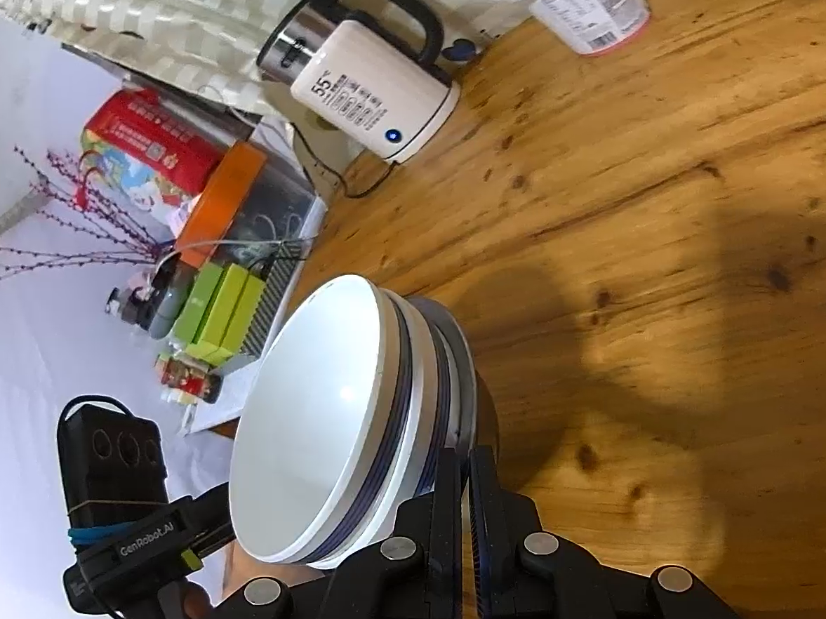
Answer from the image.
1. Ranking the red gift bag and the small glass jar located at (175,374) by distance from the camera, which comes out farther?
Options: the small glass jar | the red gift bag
the small glass jar
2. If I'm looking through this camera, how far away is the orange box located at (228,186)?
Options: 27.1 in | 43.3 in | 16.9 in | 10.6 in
27.1 in
